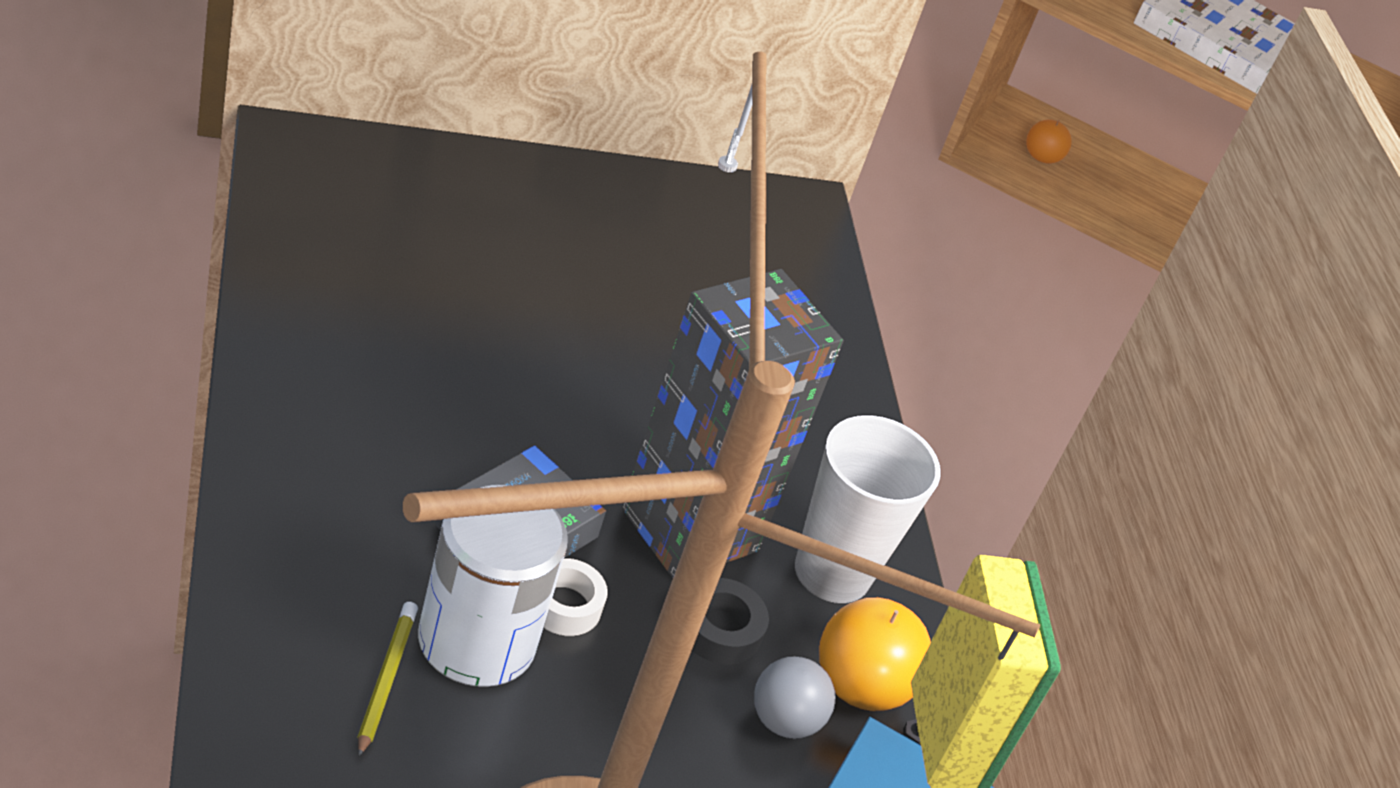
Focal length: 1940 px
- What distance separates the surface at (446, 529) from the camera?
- ~1128 mm
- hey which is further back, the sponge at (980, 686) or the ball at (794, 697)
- the ball
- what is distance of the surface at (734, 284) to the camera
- ~1199 mm
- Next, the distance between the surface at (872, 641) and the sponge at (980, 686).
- ~328 mm
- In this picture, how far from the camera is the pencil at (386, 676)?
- ~1166 mm
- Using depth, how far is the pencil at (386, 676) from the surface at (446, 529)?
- ~107 mm
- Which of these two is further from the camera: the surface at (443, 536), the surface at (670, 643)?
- the surface at (443, 536)
